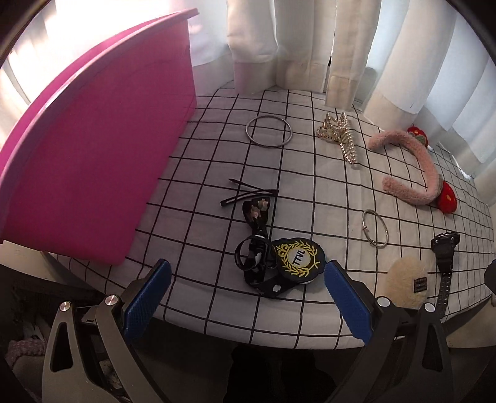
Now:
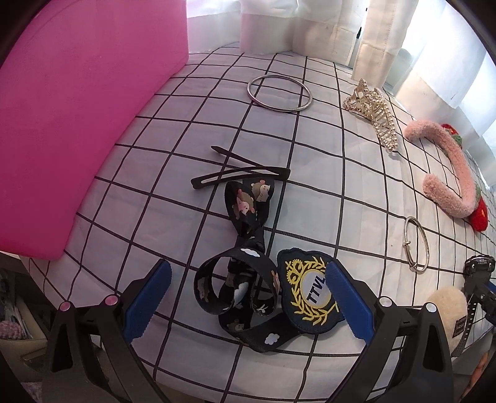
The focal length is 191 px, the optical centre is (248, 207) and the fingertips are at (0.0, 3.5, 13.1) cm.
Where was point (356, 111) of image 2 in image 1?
[325, 137]
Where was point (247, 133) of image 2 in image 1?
[250, 167]
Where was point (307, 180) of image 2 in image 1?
[290, 194]
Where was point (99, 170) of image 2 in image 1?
[150, 198]
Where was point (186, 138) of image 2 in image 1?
[210, 173]
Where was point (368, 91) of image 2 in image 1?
[333, 121]
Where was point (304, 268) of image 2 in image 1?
[289, 247]
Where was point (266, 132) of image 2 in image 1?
[262, 165]
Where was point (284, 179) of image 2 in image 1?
[276, 195]
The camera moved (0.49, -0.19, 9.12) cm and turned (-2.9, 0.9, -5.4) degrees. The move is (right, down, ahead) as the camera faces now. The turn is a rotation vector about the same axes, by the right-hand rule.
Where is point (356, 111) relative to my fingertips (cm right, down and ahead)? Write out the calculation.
In image 1: (325, 137)
Lens distortion: too large to triangulate
Estimated depth ≈ 16.6 cm
Right of the camera ≈ 12.0 cm
Down from the camera ≈ -10.6 cm
Offset = (right, down, depth) − fingertips = (12.0, -10.6, 16.6) − (0.0, 3.5, 13.1) = (12.0, -14.1, 3.5) cm
Between the fingers? no
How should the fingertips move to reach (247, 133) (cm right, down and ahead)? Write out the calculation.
In image 1: (250, 167)
Lens distortion: too large to triangulate
Estimated depth ≈ 15.4 cm
Right of the camera ≈ 0.0 cm
Down from the camera ≈ -6.3 cm
Offset = (right, down, depth) − fingertips = (0.0, -6.3, 15.4) − (0.0, 3.5, 13.1) = (0.0, -9.8, 2.3) cm
Between the fingers? no
